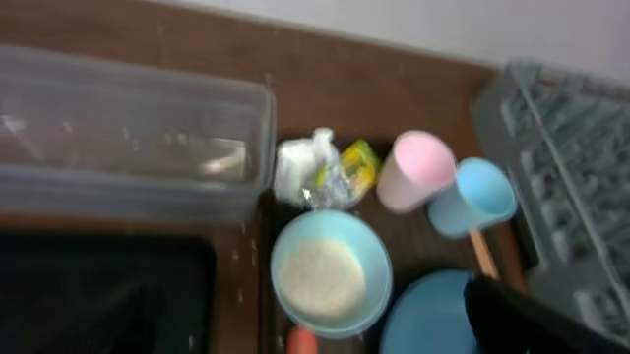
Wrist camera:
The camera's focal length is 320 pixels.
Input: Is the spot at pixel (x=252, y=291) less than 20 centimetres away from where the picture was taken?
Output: no
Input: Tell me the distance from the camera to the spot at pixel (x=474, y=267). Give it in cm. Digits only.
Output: 39.9
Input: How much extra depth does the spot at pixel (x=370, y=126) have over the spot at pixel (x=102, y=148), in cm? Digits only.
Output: 11.9
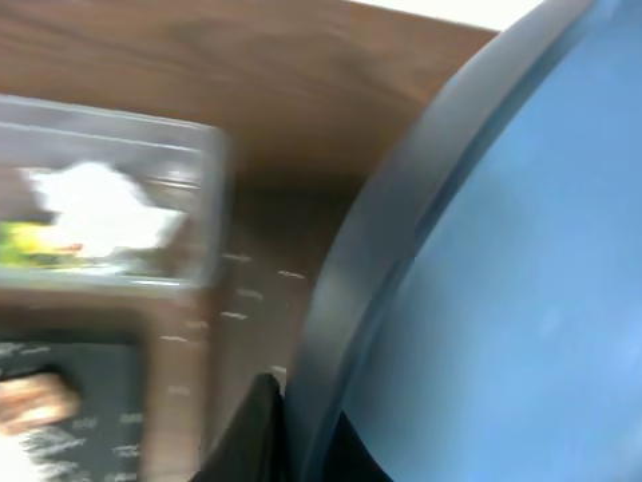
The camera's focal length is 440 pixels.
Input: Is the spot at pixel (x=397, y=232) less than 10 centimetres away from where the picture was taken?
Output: yes
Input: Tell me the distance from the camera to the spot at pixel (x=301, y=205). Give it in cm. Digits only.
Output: 44.4
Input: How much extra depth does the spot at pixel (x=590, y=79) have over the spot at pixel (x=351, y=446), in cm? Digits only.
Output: 3.0
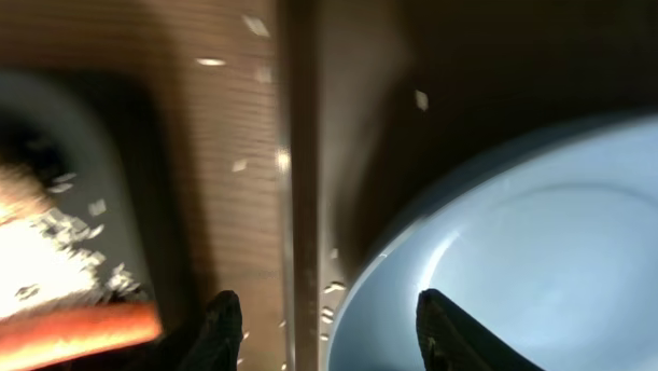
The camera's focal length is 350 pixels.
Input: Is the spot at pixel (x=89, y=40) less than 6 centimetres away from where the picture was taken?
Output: no
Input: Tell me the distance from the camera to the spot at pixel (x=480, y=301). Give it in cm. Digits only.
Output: 16.6
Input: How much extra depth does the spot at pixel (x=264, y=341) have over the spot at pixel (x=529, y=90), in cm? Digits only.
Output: 7.6
